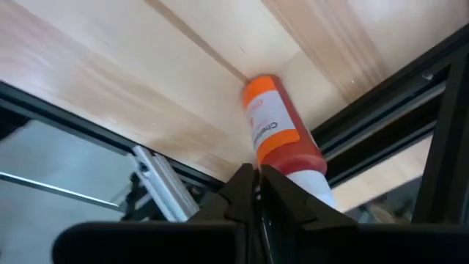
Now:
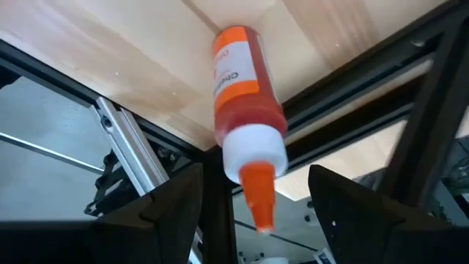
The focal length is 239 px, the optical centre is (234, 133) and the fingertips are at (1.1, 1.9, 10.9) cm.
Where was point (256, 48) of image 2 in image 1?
[286, 95]
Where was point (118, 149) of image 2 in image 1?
[154, 191]
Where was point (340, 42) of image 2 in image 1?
[354, 79]
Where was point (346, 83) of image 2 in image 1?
[363, 115]
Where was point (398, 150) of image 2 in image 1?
[428, 171]
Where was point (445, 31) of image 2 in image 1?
[452, 64]
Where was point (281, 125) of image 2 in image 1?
[323, 168]
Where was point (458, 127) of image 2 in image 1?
out of view
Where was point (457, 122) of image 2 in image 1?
out of view
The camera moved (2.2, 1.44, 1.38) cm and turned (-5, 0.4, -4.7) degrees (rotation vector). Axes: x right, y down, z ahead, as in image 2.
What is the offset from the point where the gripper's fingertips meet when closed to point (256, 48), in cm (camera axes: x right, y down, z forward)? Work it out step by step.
Match in image 1: (286, 95)
Lens distortion: small
Without the rotation = (286, 95) rotated by (5, -0.4, 4.7) degrees = (289, 78)
Parallax in x = 289 - 256 = 33 px
Pixels from centre = 289 - 234 = 55 px
Depth = (focal length × move right - pixels from centre × move ahead) / parallax = (239 × 2.2 - 55 × 1.38) / 33 = (525.8 - 75.9) / 33 = 449.9 / 33 = 13.6 cm
Right of the camera = (x - centre x) × depth / focal length = (256 - 234) × 13.6 / 239 = 1.3 cm
Down from the camera = (y - centre y) × depth / focal length = (48 - 133) × 13.6 / 239 = -4.8 cm
From the fingertips = (right, down, depth) - fingertips = (1.3, -4.8, 13.6) - (1.1, 1.9, 10.9) = (0.2, -6.7, 2.7) cm
Between the fingers? no
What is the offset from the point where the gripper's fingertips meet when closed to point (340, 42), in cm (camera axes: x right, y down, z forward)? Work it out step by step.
Match in image 1: (354, 79)
Lens distortion: small
Without the rotation = (354, 79) rotated by (5, -0.4, 4.7) degrees = (359, 67)
Parallax in y = 67 - 42 = 25 px
Pixels from centre = 67 - 133 = -66 px
Depth = (focal length × move down - pixels from centre × move ahead) / parallax = (239 × 1.44 - (-66) × 1.38) / 25 = (344.16 - (-91.08)) / 25 = 435.24 / 25 = 17.4 cm
Right of the camera = (x - centre x) × depth / focal length = (340 - 234) × 17.4 / 239 = 7.7 cm
Down from the camera = (y - centre y) × depth / focal length = (42 - 133) × 17.4 / 239 = -6.6 cm
From the fingertips = (right, down, depth) - fingertips = (7.7, -6.6, 17.4) - (1.1, 1.9, 10.9) = (6.6, -8.5, 6.5) cm
Between the fingers? no
